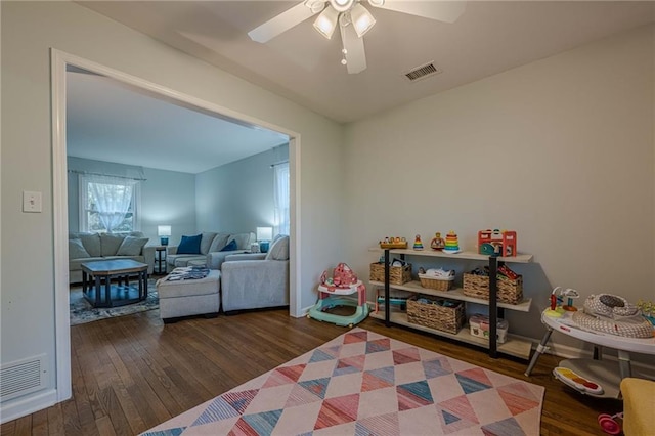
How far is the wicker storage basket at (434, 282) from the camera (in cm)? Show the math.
Edges: (419, 282), (453, 284)
Real size ≈ 31.6 cm
Size in pixels = √((453 - 419)² + (284 - 282)²) = 34 px
Focal length ≈ 270 px
Depth = focal length × real size / size in pixels = 270 × 31.6 / 34 = 250.9 cm
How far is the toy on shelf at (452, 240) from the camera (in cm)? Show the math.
Edges: (451, 230), (451, 253)
Real size ≈ 21.1 cm
Size in pixels = 253 - 230 = 23 px
Depth = focal length × real size / size in pixels = 270 × 21.1 / 23 = 247.7 cm
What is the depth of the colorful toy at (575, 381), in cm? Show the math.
Edges: (553, 369), (602, 394)
Real size ≈ 33.1 cm
Size in pixels = √((602 - 553)² + (394 - 369)²) = 55 px
Depth = focal length × real size / size in pixels = 270 × 33.1 / 55 = 162.5 cm
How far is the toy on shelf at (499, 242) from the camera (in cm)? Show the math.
Edges: (477, 242), (516, 242)
Real size ≈ 32.0 cm
Size in pixels = 516 - 477 = 39 px
Depth = focal length × real size / size in pixels = 270 × 32.0 / 39 = 221.5 cm
